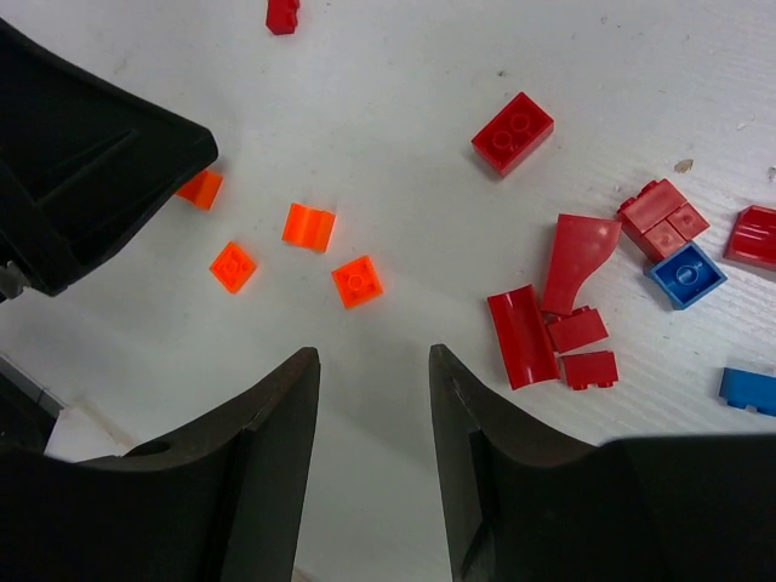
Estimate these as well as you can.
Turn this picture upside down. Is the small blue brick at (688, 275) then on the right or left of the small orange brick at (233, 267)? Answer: Left
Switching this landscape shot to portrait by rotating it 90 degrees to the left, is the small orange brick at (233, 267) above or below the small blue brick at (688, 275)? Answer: Below
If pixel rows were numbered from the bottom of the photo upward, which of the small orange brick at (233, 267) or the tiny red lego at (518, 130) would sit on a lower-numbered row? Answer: The small orange brick
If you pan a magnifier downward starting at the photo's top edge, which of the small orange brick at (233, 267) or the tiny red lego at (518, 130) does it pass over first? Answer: The tiny red lego
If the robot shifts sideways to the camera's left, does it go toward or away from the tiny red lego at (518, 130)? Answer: Away from
